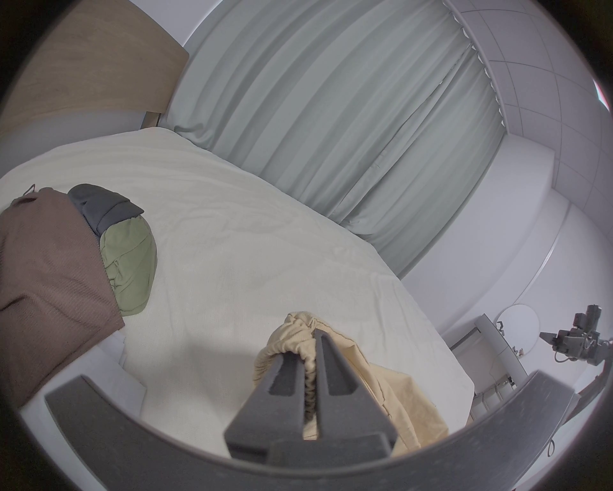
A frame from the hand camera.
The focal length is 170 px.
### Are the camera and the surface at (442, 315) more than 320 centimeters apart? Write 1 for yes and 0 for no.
0

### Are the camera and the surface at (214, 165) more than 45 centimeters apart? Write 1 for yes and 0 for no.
1

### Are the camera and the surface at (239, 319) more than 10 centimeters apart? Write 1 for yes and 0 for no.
1

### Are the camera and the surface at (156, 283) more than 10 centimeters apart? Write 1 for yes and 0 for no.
1

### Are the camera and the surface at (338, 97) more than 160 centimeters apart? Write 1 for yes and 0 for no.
0

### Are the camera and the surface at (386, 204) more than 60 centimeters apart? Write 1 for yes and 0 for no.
1

